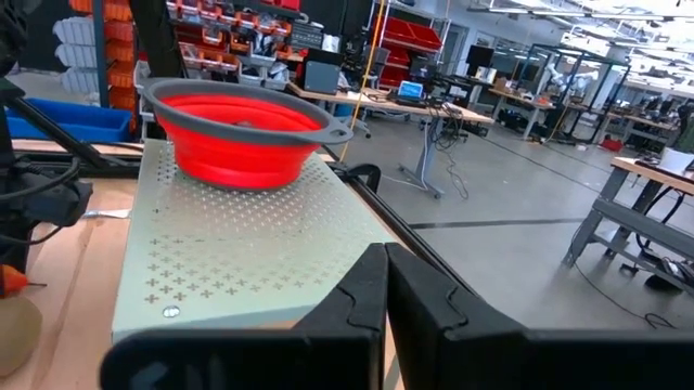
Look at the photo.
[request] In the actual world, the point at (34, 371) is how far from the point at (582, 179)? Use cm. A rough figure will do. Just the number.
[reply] 574
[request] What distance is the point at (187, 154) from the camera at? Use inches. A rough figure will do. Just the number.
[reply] 13
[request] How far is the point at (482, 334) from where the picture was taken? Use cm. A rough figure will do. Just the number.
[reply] 5
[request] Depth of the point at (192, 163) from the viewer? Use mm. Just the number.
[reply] 344
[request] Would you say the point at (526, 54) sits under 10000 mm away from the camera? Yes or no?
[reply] Yes
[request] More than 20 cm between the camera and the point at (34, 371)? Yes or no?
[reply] Yes
